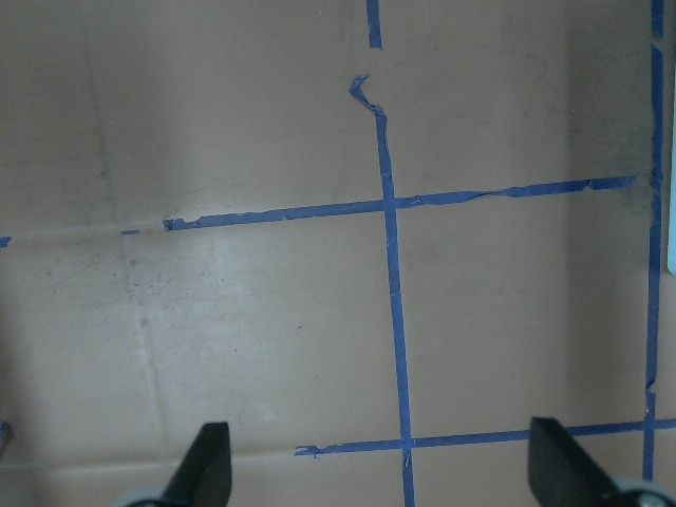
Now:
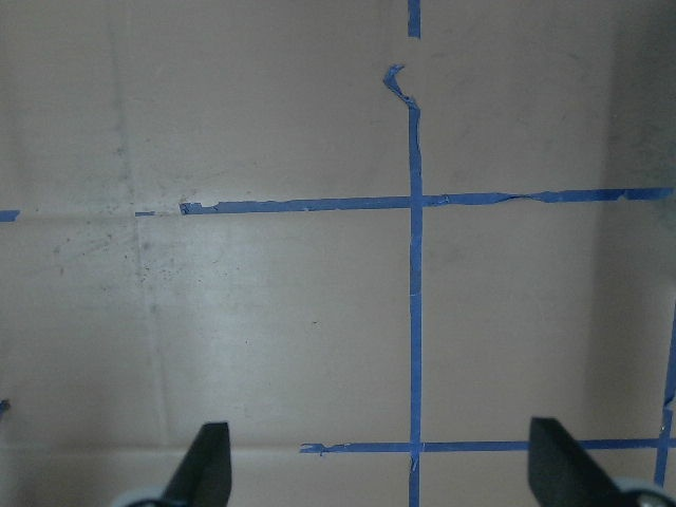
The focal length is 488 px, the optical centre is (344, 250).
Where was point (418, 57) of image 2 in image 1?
[381, 67]
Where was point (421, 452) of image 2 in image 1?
[413, 448]
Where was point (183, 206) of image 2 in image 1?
[166, 223]
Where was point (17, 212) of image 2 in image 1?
[9, 238]
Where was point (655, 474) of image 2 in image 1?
[643, 456]
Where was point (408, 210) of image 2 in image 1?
[382, 213]
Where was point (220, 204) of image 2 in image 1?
[202, 218]
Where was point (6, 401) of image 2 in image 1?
[7, 423]
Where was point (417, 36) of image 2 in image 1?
[379, 47]
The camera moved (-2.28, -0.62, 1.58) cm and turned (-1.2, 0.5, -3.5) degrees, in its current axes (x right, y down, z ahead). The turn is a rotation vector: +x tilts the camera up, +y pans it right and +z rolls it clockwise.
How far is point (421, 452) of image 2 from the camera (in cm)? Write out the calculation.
Same point in image 1: (413, 448)
Lens distortion: small
Without the rotation = (413, 448) rotated by (1.2, -0.5, 3.5) degrees = (396, 440)
Shift in x = 396 - 421 = -25 px
Pixels from centre = 396 - 344 = 52 px
Depth = (focal length * move right - pixels from centre * move ahead) / shift = (488 * (-2.28) - 52 * 1.58) / (-25) = (-1112.64 - 82.16) / (-25) = -1194.8 / (-25) = 47.8 cm
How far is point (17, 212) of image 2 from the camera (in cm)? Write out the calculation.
Same point in image 1: (9, 238)
Lens distortion: small
Without the rotation = (9, 238) rotated by (1.2, -0.5, 3.5) degrees = (4, 207)
Shift in x = 4 - 17 = -13 px
Pixels from centre = 4 - 344 = -340 px
Depth = (focal length * move right - pixels from centre * move ahead) / shift = (488 * (-2.28) - (-340) * 1.58) / (-13) = (-1112.64 - (-537.2)) / (-13) = -575.44 / (-13) = 44.3 cm
